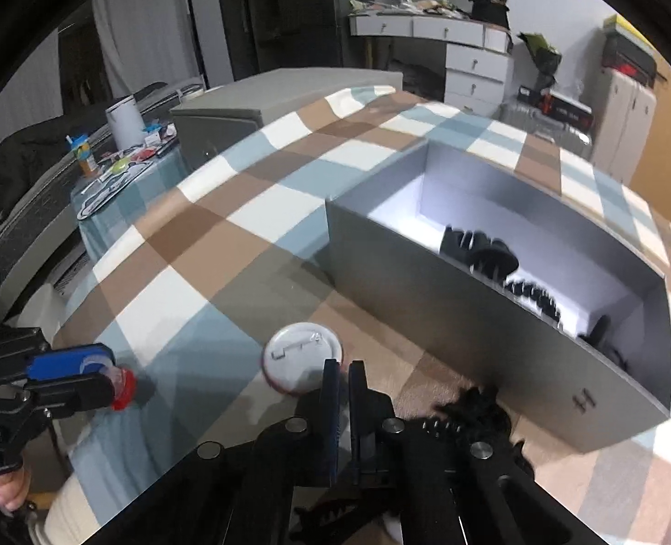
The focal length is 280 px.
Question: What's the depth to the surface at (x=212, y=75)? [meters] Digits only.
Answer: 2.227

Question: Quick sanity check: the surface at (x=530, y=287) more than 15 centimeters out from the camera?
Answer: No.

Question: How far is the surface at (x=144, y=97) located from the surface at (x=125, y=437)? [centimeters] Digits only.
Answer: 184.5

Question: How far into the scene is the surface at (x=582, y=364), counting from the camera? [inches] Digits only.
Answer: 2.6

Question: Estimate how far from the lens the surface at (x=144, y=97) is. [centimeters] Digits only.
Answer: 114.7

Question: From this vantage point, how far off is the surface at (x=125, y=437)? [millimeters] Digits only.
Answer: 110

